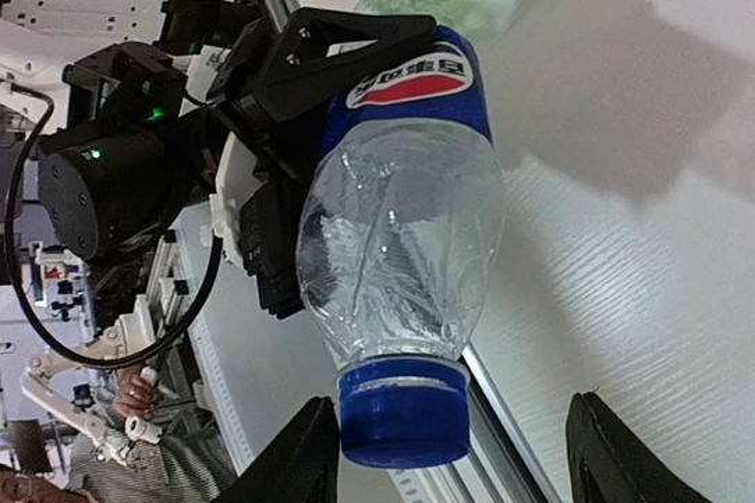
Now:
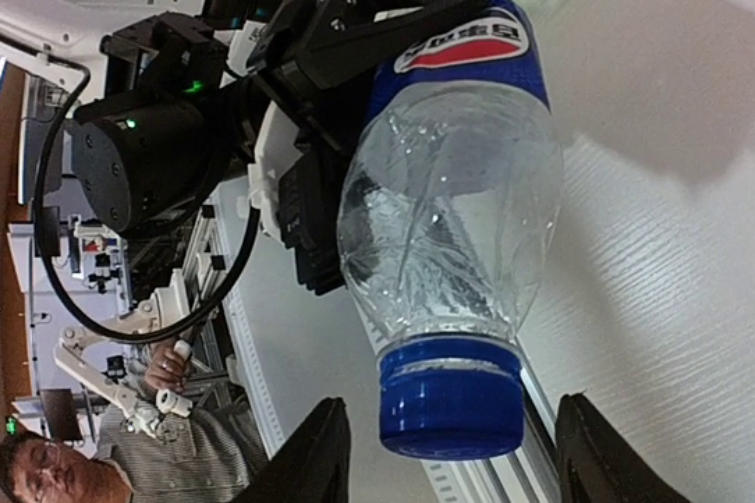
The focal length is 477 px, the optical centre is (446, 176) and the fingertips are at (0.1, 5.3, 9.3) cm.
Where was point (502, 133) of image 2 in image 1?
[445, 170]
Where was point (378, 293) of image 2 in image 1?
[334, 319]
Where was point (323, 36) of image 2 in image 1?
[279, 71]
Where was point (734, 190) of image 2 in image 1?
[680, 202]
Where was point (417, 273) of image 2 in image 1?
[370, 299]
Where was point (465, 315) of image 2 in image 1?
[414, 337]
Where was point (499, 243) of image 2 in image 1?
[444, 270]
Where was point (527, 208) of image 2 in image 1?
[470, 237]
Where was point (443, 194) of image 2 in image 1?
[392, 226]
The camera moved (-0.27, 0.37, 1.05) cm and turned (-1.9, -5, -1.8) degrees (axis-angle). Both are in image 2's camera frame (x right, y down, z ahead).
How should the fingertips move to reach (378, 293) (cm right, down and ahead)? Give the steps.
Match in image 1: (334, 319)
Lens distortion: small
Without the rotation = (334, 319) rotated by (1.9, 5, 1.8) degrees = (374, 297)
Shift in x = 374 − 378 = -4 px, too small to triangulate
Depth by eye ≈ 10.5 cm
Right of the camera = (x − centre x) × depth / focal length = (378 − 446) × 10.5 / 477 = -1.5 cm
Down from the camera = (y − centre y) × depth / focal length = (293 − 176) × 10.5 / 477 = 2.6 cm
From the fingertips = (right, down, depth) − fingertips = (-1.5, 2.6, 10.5) − (0.1, 5.3, 9.3) = (-1.6, -2.7, 1.2) cm
Is that point where the fingertips would close? no
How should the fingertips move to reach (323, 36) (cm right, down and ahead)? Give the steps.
Match in image 1: (279, 71)
Lens distortion: small
Without the rotation = (279, 71) rotated by (1.9, 5, 1.8) degrees = (327, 53)
Shift in y = 53 − 36 = 17 px
Pixels from centre = 53 − 176 = -123 px
Depth = (focal length × move down − pixels from centre × move ahead) / shift = (477 × 0.37 − (-123) × 1.05) / 17 = (176.49 − (-129.15)) / 17 = 305.64 / 17 = 18.0 cm
Right of the camera ≈ -4.9 cm
Down from the camera ≈ -5.5 cm
From the fingertips = (right, down, depth) − fingertips = (-4.9, -5.5, 18.0) − (0.1, 5.3, 9.3) = (-5.0, -10.8, 8.7) cm
Is that point where the fingertips would close? no
